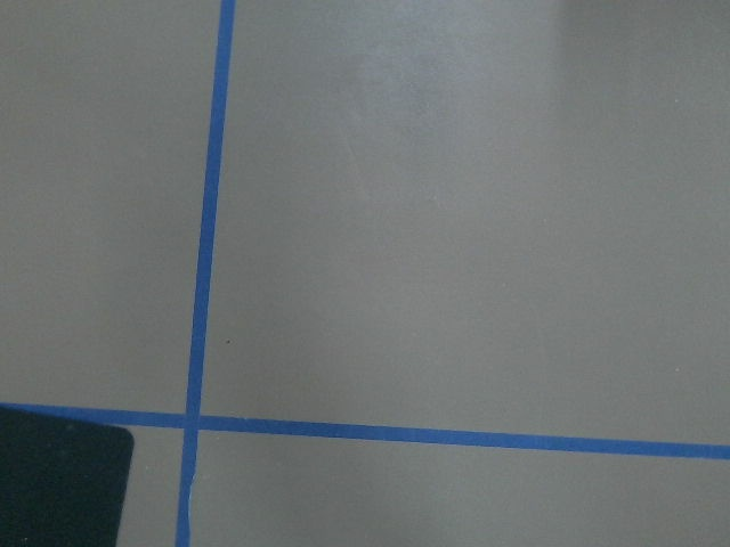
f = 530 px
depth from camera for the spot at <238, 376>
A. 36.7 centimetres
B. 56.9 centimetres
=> A. 36.7 centimetres
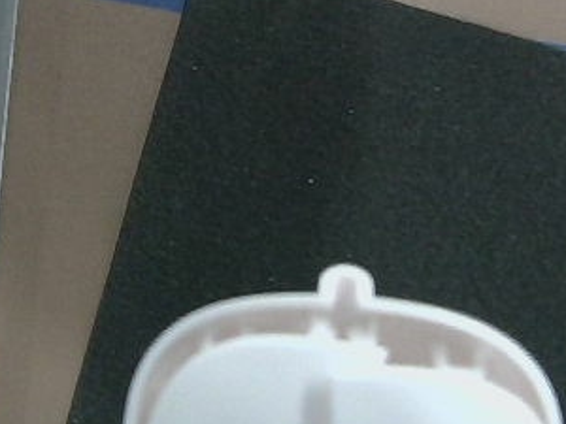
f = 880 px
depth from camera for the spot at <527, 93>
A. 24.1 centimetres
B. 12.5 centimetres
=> A. 24.1 centimetres
